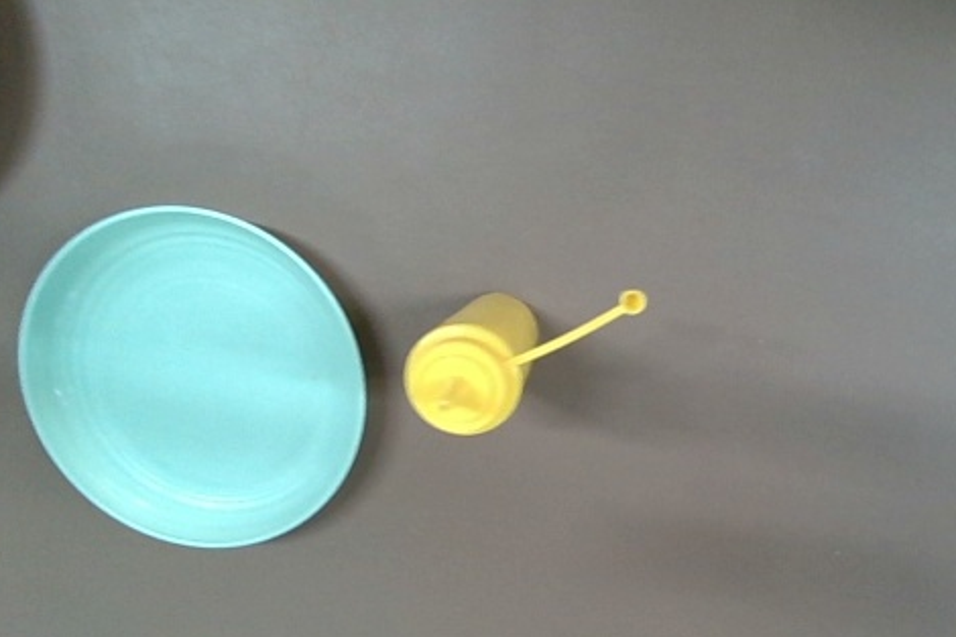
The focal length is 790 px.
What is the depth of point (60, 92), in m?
0.43
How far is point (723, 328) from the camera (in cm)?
45.7
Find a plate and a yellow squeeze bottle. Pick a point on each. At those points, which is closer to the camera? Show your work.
Plate: at (194, 385), depth ≈ 46.7 cm
Yellow squeeze bottle: at (468, 369), depth ≈ 31.8 cm
Depths: 31.8 < 46.7
Answer: yellow squeeze bottle
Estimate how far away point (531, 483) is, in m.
0.48
